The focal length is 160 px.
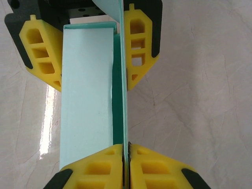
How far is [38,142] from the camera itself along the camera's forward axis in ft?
0.697

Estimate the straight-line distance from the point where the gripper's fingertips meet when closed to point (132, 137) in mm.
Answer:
124

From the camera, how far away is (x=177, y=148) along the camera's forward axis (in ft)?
0.699

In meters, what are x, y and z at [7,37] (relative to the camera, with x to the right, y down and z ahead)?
(-0.173, -0.086, 0.228)

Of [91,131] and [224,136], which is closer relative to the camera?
[91,131]

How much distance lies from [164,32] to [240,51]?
117 millimetres

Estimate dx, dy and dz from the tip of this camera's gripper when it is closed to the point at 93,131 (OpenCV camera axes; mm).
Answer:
(-23, -10, 15)

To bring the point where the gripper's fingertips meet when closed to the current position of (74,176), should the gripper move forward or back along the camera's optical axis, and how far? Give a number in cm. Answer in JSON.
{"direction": "back", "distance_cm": 3.4}

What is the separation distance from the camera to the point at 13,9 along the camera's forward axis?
0.102 meters

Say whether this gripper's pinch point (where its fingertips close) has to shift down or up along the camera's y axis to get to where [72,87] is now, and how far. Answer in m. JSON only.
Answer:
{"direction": "up", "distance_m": 0.041}

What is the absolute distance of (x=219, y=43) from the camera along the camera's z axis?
23.0cm

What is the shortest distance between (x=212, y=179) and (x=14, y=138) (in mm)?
279

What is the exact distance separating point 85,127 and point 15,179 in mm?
181

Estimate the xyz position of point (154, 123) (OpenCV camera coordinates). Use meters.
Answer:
(0.042, 0.040, 0.216)

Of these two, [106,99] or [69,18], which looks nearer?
[106,99]

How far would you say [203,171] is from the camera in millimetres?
210

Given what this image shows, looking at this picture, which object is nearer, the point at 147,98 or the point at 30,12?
the point at 30,12

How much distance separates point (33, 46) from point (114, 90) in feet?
0.220

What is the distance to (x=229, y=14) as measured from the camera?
0.770 ft

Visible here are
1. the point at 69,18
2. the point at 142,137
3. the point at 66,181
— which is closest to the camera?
the point at 66,181

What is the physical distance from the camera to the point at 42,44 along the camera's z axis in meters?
0.111

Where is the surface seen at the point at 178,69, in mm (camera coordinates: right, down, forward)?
(79, -38, 225)

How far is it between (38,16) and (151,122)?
0.572 ft

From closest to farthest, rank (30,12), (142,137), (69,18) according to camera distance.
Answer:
(30,12) < (69,18) < (142,137)

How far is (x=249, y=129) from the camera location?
0.217m

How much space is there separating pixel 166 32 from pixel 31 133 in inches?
9.59

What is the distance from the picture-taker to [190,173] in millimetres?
59
